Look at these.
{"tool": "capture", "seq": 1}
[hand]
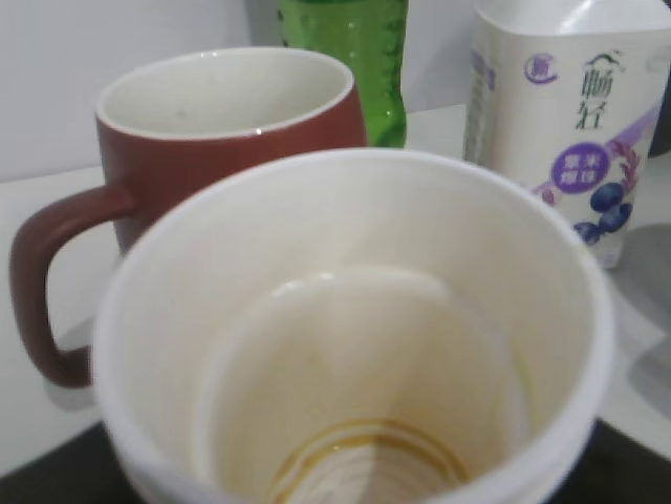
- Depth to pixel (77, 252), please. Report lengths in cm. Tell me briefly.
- 23 cm or so.
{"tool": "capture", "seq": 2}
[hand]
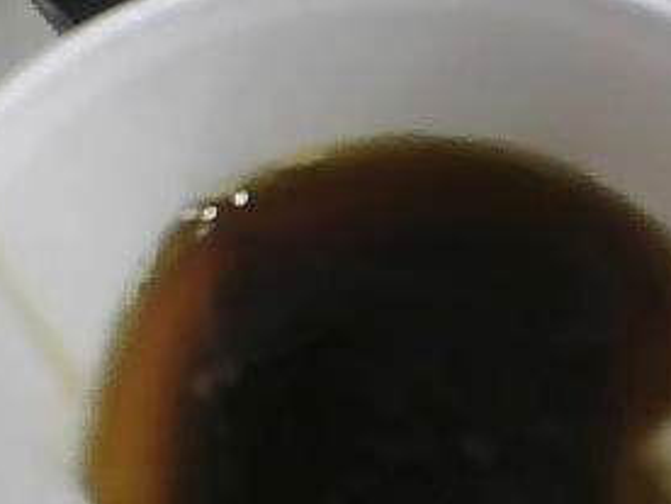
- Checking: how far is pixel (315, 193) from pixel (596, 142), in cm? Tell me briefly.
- I'd say 3 cm.
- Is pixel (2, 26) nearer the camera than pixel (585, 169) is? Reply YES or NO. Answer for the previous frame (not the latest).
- NO.
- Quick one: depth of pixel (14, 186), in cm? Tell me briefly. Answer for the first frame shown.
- 29 cm.
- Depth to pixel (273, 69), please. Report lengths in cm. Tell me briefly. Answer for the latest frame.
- Roughly 10 cm from the viewpoint.
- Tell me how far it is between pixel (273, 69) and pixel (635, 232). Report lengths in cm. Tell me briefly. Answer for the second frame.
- Somewhere around 4 cm.
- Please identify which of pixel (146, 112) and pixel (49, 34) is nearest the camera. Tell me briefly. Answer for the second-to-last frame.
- The nearer one is pixel (146, 112).
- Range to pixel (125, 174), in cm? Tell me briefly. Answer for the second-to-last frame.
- The camera is 14 cm from pixel (125, 174).
